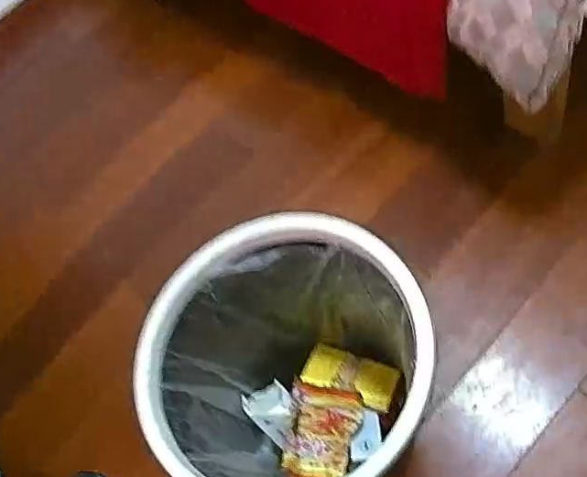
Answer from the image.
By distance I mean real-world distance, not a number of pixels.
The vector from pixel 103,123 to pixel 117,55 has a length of 22 cm.
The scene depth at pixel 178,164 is 95 cm.
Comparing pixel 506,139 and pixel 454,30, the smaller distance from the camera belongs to pixel 454,30.
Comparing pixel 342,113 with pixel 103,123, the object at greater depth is pixel 103,123.
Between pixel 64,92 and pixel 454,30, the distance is 89 cm.
